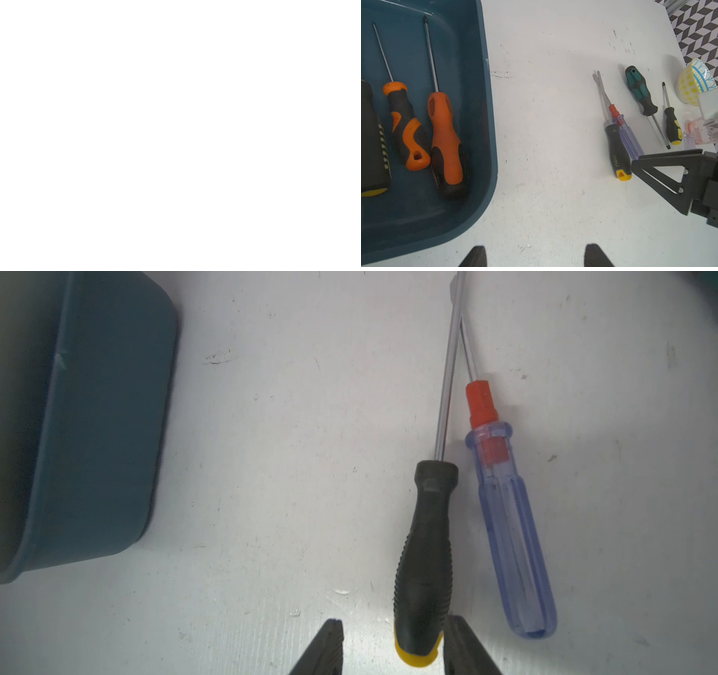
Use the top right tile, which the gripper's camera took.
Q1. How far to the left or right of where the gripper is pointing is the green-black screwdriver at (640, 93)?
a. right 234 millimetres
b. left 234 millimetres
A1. a

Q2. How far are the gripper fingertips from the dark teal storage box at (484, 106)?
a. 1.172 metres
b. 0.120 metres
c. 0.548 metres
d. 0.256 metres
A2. b

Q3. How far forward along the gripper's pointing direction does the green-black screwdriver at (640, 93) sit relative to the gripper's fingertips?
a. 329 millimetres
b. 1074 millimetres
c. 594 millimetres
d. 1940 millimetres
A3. a

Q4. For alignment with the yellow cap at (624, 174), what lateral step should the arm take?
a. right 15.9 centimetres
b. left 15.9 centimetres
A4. a

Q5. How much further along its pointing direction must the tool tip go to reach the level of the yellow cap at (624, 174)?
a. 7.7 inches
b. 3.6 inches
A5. a

